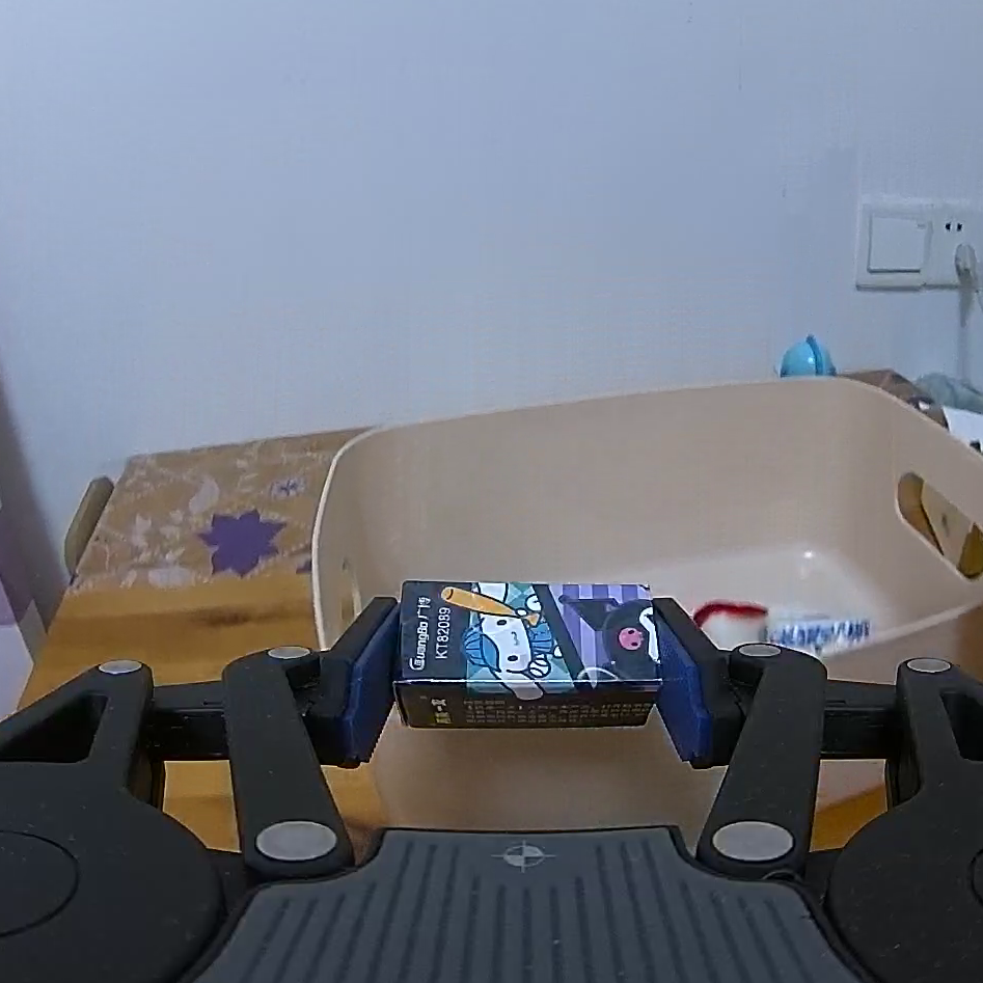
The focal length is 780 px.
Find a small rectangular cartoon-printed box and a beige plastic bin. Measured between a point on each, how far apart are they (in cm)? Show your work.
Small rectangular cartoon-printed box: at (490, 652), depth ~ 13.5 cm
Beige plastic bin: at (762, 493), depth ~ 43.9 cm
Difference in the image plane ~ 14.5 cm
Depth difference = 43.9 - 13.5 = 30.4 cm
Distance = sqrt(difference in the image plane**2 + depth difference**2) = sqrt(14.5**2 + 30.4**2) = 33.7 cm
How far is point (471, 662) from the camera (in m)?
0.13
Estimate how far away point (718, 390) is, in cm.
41.1
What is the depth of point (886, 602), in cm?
39.8
